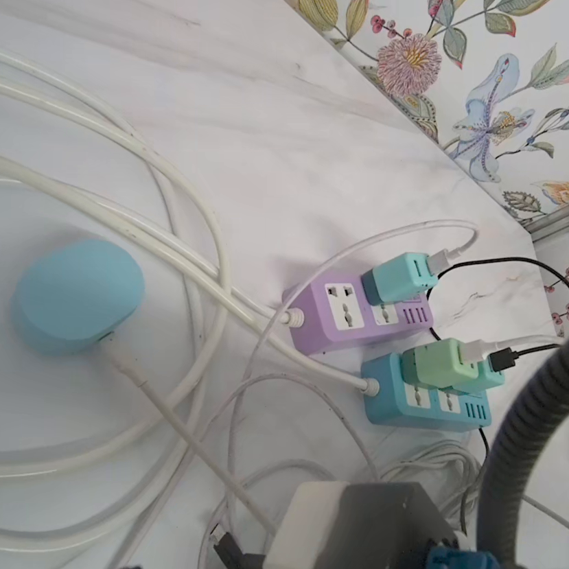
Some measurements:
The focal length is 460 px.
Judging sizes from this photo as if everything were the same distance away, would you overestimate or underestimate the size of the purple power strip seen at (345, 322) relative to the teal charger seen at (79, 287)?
underestimate

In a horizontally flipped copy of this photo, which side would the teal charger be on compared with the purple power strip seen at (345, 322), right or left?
right

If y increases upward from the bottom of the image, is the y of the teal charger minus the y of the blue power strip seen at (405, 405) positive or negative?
positive

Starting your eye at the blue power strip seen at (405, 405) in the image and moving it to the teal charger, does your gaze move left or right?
left

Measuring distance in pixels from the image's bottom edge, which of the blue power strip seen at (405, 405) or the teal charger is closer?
the blue power strip

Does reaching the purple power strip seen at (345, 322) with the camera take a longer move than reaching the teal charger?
yes

